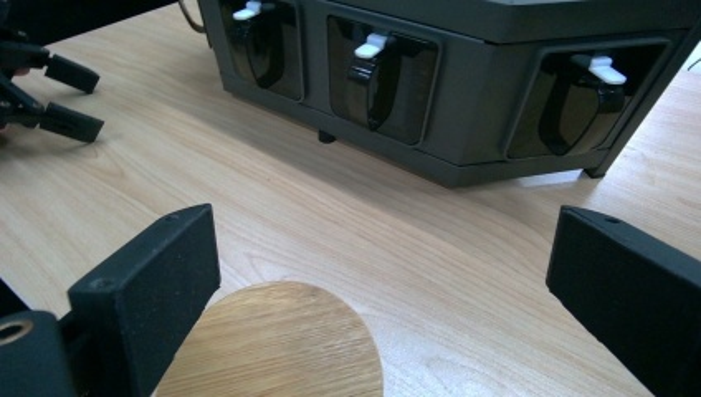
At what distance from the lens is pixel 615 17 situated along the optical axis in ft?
0.60

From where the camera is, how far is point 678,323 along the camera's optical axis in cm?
6.3

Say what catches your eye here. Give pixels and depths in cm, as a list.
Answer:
- round wooden lid [281,343]: 10.5 cm

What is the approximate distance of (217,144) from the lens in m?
0.30

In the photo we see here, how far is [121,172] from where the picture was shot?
0.909ft

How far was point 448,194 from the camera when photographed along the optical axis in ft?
0.87

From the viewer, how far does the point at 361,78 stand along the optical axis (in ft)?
0.69

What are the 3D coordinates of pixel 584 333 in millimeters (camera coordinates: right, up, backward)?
(125, -72, -191)

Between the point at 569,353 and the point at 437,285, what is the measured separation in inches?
2.89

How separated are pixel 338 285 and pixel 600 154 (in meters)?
0.21

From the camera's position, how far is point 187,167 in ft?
0.93

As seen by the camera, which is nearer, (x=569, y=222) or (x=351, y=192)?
(x=569, y=222)

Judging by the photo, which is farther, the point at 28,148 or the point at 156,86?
the point at 156,86

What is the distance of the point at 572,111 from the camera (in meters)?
0.21

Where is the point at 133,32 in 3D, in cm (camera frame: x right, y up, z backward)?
(-28.4, 21.9, -46.7)

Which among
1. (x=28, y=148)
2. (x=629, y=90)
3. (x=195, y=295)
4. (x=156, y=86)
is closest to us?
(x=195, y=295)

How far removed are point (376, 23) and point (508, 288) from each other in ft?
0.57

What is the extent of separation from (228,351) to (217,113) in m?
0.28
